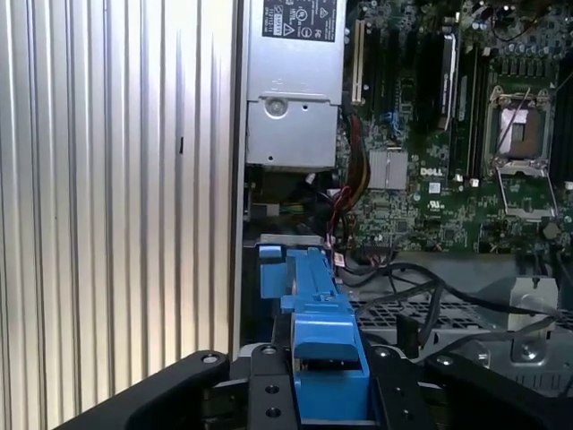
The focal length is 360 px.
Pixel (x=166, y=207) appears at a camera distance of 414 mm.
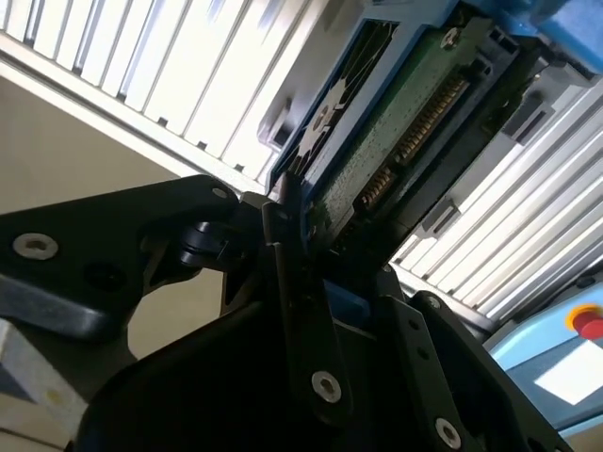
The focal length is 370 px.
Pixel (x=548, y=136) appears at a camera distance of 333 mm.
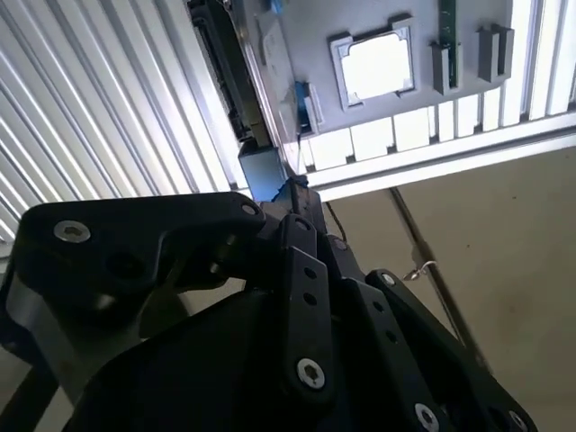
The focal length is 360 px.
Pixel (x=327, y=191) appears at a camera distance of 363 mm.
